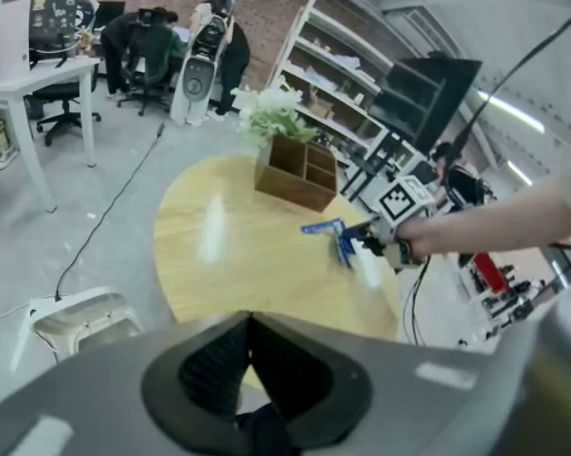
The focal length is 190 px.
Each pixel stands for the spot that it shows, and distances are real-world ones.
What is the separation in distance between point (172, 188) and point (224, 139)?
6.830 feet

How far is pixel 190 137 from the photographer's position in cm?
174.8

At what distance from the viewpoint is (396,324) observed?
1.289ft

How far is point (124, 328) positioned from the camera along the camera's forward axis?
37.5cm

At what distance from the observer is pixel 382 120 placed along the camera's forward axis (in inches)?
64.94

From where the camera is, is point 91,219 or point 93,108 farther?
point 93,108

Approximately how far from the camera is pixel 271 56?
237.5 centimetres

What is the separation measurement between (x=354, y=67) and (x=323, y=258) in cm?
314.6

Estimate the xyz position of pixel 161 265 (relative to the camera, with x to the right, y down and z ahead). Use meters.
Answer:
(-0.171, 0.055, 0.230)

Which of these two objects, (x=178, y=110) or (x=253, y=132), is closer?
(x=253, y=132)

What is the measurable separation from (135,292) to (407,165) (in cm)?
424.8

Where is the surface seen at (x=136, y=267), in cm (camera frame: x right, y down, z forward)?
(-73.9, 21.5, 76.9)

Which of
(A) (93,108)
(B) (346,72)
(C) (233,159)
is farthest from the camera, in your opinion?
(B) (346,72)

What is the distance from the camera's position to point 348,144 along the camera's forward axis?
132.98 inches

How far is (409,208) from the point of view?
310mm

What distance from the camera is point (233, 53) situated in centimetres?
172.8

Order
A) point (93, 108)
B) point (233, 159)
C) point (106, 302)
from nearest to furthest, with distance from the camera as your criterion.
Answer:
point (106, 302), point (233, 159), point (93, 108)

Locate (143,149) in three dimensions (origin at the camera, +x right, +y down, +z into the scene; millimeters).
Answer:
(-1219, -696, 1282)

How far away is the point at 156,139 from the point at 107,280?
1454 mm

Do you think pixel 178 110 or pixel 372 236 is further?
pixel 178 110

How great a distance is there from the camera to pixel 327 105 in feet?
8.39

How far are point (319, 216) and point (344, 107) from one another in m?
3.30

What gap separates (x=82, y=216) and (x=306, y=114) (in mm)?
2947
